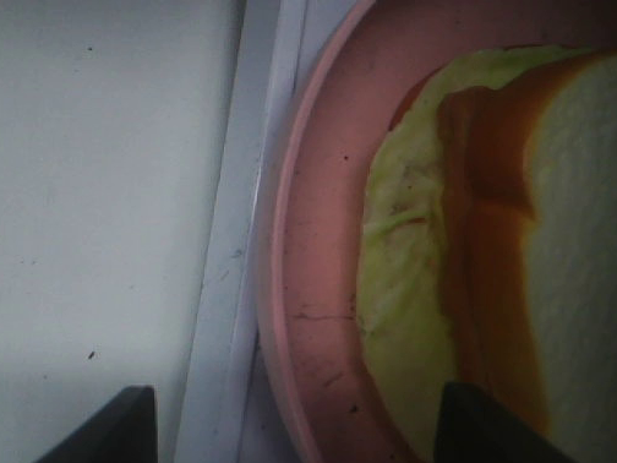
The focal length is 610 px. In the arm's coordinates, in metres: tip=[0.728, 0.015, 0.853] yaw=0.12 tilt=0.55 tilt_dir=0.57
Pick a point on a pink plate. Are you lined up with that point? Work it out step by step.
Pink plate: at (302, 319)
Spot straight below the gripper: (143, 324)
Error right in the image ≈ 0.031 m
Error up in the image ≈ 0.008 m
Image right, in the arm's axes = (cos(yaw), sin(yaw)) = (cos(0.12), sin(0.12)) = (0.993, 0.120)
Image up, in the arm's axes = (-sin(yaw), cos(yaw)) = (-0.120, 0.993)
Move = error right · image right + error up · image up = 0.031 · (0.993, 0.120) + 0.008 · (-0.120, 0.993) = (0.030, 0.012) m
Target = tip + move = (0.728, 0.015) + (0.030, 0.012) = (0.758, 0.027) m
Length of the move = √(0.030² + 0.012²) = 0.032 m
Lined up (within 0.02 m)? 0.032 ≥ 0.02, so no
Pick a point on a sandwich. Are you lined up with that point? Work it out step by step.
Sandwich: at (598, 245)
Spot straight below the gripper: (143, 324)
Error right in the image ≈ 0.107 m
Error up in the image ≈ 0.030 m
Image right, in the arm's axes = (cos(yaw), sin(yaw)) = (cos(0.12), sin(0.12)) = (0.993, 0.120)
Image up, in the arm's axes = (-sin(yaw), cos(yaw)) = (-0.120, 0.993)
Move = error right · image right + error up · image up = 0.107 · (0.993, 0.120) + 0.030 · (-0.120, 0.993) = (0.103, 0.043) m
Target = tip + move = (0.728, 0.015) + (0.103, 0.043) = (0.831, 0.058) m
Length of the move = √(0.103² + 0.043²) = 0.112 m
Lined up (within 0.02 m)? 0.112 ≥ 0.02, so no
